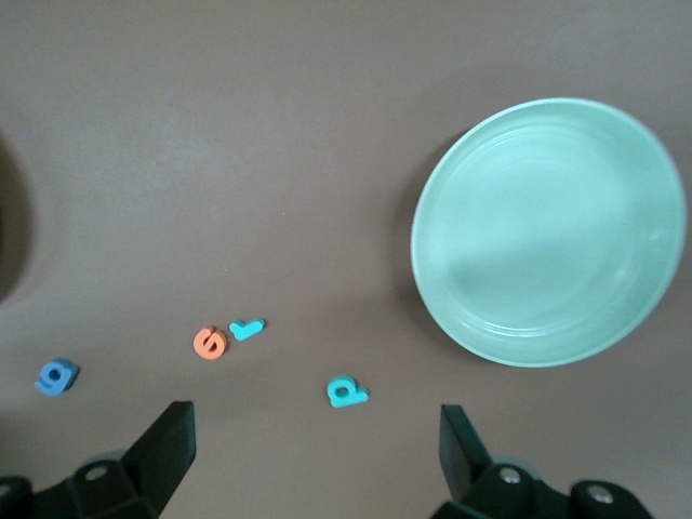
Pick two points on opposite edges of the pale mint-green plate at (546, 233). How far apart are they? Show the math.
Actual span ≈ 19.8 cm
Edge pixels: (548, 98), (548, 367)
Apparent span = 367 - 98 = 269 px
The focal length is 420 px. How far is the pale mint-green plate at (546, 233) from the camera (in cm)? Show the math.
Depth = focal length × actual span / apparent span = 420 × 19.8 / 269 = 30.9 cm
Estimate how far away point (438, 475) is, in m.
0.379
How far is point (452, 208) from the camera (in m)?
0.316
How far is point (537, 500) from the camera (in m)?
0.099
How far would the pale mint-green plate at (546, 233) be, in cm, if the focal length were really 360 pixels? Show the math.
Depth = focal length × actual span / apparent span = 360 × 19.8 / 269 = 26.5 cm
